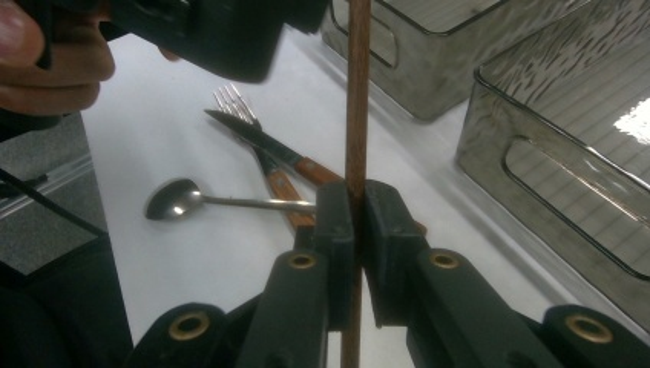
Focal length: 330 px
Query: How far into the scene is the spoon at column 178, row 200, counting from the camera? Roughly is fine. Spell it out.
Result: Twenty-four centimetres.
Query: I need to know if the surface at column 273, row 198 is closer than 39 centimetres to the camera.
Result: Yes.
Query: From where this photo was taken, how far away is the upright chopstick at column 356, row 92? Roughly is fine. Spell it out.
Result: Eight centimetres.
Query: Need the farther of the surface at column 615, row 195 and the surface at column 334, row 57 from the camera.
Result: The surface at column 334, row 57.
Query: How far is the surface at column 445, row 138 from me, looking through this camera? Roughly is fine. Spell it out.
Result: Twenty-four centimetres.
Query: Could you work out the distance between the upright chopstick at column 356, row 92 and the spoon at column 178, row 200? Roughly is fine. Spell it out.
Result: Twenty centimetres.
